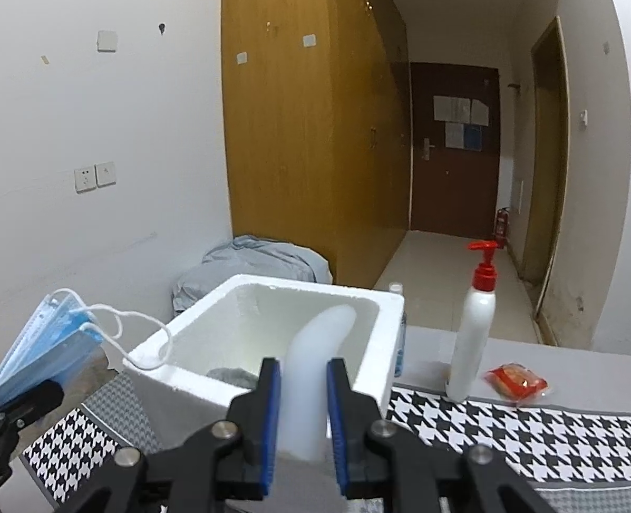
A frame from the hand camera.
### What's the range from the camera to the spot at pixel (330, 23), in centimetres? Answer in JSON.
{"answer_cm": 116.9}

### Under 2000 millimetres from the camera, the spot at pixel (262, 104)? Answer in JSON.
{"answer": true}

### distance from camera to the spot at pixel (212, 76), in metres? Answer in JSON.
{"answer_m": 1.376}

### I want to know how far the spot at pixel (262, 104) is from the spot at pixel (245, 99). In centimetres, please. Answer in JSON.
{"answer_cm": 10.4}

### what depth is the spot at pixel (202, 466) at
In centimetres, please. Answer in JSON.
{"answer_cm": 5.9}

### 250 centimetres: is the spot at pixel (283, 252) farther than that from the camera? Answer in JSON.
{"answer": false}

